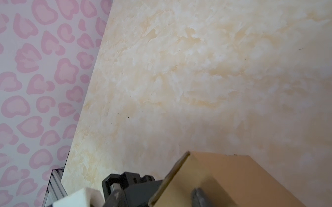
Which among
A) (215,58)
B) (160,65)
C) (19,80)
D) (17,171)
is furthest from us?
(17,171)

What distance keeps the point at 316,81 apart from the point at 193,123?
160mm

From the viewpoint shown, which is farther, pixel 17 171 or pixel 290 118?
pixel 17 171

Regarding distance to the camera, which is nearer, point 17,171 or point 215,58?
point 215,58

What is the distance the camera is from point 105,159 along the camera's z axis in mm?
420

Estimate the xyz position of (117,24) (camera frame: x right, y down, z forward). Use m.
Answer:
(-0.160, -0.239, 0.530)

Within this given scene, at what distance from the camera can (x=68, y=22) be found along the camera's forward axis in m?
0.567

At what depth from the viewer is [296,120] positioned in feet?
0.658

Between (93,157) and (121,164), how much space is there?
13.1 centimetres

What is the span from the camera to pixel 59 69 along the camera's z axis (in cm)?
57.2

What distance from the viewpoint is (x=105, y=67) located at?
51.7 cm

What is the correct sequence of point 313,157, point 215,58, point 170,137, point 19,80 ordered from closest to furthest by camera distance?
point 313,157 < point 215,58 < point 170,137 < point 19,80

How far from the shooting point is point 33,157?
0.565 m

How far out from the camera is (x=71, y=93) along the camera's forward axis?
618mm

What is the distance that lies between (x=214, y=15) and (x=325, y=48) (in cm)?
16.5

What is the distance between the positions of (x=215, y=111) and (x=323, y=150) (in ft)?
0.406

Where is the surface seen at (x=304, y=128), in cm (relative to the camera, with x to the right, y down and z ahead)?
(15.4, 2.7, 19.4)

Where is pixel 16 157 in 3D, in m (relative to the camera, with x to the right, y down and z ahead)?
(-0.502, 0.169, 0.529)

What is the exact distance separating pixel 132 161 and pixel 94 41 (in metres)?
0.498

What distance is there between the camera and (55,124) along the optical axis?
1.955 ft

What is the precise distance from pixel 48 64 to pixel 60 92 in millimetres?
98

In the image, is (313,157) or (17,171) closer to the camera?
(313,157)

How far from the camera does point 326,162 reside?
0.178m
